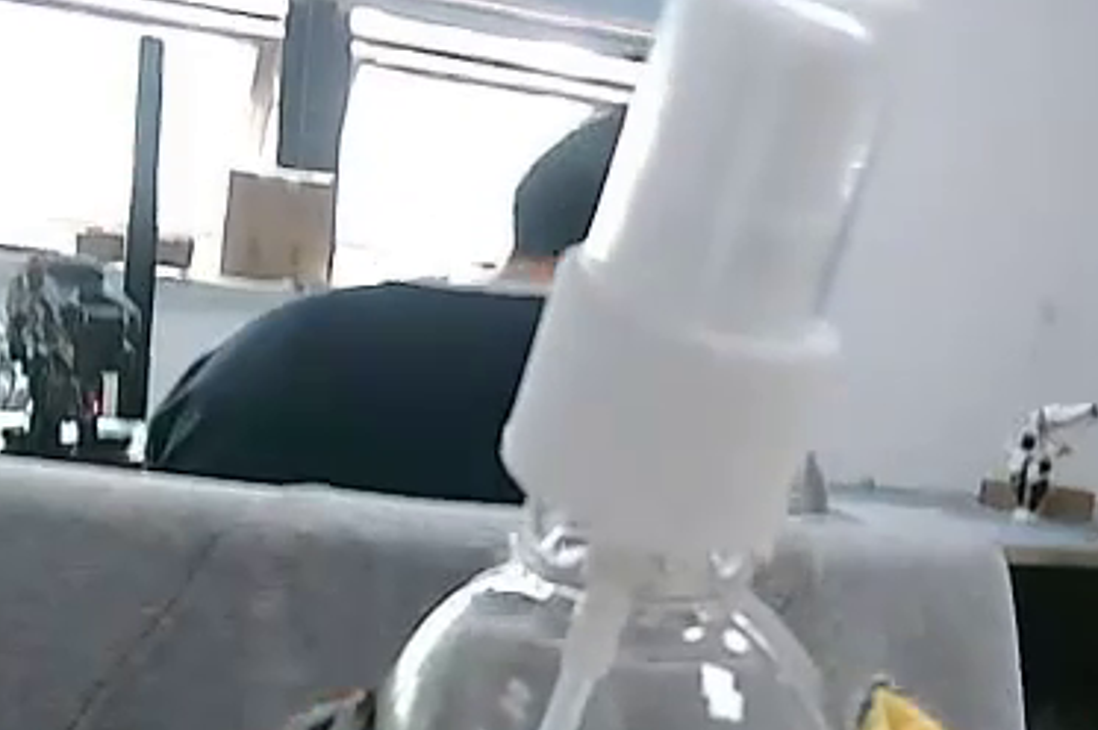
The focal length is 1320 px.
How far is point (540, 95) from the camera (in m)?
2.820
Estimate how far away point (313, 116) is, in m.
2.660
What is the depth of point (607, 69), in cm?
283.3
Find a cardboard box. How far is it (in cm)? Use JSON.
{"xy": [278, 216], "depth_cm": 265.8}
